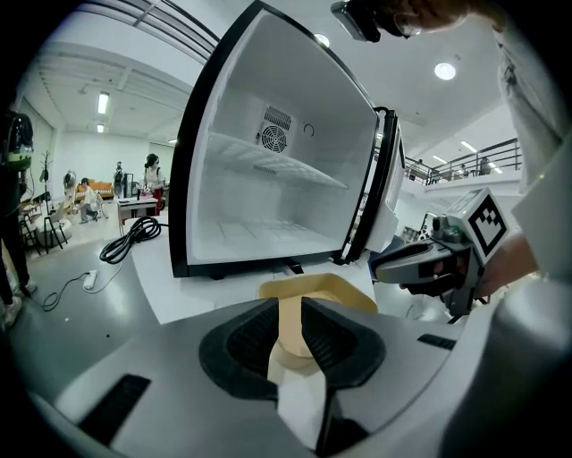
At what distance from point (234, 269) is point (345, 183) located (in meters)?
0.367

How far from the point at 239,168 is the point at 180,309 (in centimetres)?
33.9

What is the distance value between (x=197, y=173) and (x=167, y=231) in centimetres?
28.8

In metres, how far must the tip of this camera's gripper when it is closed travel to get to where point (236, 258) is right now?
0.126

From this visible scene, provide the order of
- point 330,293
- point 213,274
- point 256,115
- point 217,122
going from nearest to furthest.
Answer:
point 213,274 → point 330,293 → point 217,122 → point 256,115

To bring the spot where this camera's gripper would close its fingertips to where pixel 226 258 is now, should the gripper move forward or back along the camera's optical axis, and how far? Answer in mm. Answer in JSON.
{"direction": "forward", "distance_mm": 82}

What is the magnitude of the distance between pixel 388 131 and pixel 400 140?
14.8 centimetres

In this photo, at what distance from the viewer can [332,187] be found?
1.329 feet

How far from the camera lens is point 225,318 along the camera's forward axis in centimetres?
6.5

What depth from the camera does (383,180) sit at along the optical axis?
30.3cm

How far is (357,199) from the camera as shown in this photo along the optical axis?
34.7cm

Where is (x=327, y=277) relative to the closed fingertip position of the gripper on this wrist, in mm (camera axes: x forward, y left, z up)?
(121, -66, -32)

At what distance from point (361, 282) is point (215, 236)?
0.370 metres

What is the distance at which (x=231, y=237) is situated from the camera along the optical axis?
0.835ft

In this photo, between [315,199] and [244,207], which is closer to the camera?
[244,207]

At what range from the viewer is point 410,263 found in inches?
5.02

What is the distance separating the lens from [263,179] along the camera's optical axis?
390mm

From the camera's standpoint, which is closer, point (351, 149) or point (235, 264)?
point (235, 264)

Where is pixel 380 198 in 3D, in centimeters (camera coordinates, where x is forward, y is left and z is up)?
(31.7, -25.3, 8.7)

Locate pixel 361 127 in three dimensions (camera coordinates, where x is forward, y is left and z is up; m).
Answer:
(0.310, -0.220, 0.303)

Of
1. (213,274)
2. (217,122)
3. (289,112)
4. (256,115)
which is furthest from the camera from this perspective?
(289,112)

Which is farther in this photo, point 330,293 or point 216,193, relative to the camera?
point 216,193

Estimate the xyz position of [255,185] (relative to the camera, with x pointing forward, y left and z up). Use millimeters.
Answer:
(381, 93, 132)

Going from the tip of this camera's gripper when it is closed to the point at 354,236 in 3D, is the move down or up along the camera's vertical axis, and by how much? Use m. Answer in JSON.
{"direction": "up", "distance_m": 0.035}

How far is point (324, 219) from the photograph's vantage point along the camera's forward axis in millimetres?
427

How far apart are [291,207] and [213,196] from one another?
26.7 centimetres

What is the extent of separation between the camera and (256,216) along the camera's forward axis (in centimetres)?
41.6
